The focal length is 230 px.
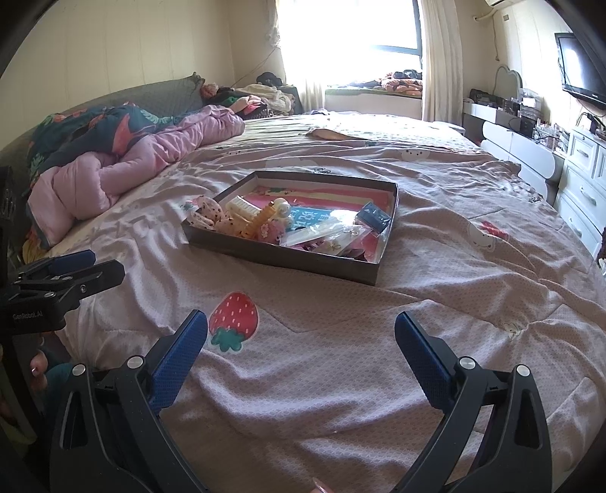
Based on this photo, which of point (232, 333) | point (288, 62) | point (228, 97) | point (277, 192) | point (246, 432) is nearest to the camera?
point (246, 432)

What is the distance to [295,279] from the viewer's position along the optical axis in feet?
0.87

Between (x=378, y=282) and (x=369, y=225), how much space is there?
96 mm

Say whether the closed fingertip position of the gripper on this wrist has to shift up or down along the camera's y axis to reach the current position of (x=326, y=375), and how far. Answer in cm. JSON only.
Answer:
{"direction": "down", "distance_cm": 6.8}

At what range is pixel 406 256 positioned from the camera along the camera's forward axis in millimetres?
281

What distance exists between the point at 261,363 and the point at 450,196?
17.48 inches

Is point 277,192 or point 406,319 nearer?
point 406,319

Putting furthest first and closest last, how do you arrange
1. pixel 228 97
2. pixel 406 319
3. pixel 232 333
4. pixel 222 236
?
pixel 228 97 > pixel 222 236 > pixel 232 333 > pixel 406 319

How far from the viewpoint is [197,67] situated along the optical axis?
1824mm

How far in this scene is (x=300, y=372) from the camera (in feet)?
0.58

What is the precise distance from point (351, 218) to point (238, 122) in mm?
1141

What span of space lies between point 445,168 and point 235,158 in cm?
64.3

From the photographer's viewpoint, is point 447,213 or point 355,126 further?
point 355,126

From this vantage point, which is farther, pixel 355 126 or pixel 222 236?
pixel 355 126

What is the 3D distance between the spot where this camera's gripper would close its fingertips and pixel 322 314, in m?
0.10

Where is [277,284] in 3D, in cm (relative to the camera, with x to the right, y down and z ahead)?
(-2.7, 4.0, 26.4)

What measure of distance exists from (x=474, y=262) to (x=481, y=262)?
0.044 feet

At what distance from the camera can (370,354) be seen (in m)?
0.18

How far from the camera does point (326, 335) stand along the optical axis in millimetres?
206

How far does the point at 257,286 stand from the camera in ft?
0.87

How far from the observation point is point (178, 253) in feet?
1.07

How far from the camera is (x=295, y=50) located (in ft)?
6.72

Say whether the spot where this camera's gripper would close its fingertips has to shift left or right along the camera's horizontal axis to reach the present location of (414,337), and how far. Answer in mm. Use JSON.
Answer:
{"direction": "right", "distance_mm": 48}

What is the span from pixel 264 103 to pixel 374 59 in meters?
1.60

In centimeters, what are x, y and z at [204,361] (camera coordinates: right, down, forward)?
(-8.7, 10.1, 17.9)

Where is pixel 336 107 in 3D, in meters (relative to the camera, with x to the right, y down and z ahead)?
(0.442, -1.732, 2.464)

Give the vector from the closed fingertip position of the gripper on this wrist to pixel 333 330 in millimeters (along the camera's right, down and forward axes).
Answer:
(29, 40, 80)
